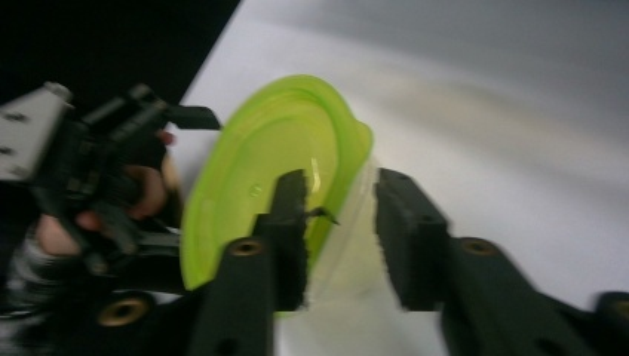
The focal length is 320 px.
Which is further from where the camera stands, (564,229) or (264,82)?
(264,82)

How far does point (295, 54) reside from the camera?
270 mm

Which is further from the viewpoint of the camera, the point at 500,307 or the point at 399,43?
the point at 399,43

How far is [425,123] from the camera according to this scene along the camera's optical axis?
16.0 cm

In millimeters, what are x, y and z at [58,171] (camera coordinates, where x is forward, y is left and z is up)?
(215, 171, 4)

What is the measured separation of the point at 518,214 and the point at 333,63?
0.160 meters

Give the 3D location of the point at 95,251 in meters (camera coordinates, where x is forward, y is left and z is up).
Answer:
(0.213, 0.145, -0.049)

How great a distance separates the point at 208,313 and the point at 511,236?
11.0cm

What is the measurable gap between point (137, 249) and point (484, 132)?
21.6 cm

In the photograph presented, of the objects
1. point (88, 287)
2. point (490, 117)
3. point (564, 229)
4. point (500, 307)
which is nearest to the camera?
point (500, 307)

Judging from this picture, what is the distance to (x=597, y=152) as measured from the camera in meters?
0.108

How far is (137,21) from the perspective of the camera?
3.160 ft

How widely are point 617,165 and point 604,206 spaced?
14 mm

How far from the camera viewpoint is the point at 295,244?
0.074 meters

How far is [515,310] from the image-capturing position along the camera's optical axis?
51 mm

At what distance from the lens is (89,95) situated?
37.99 inches

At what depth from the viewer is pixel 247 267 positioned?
64 millimetres
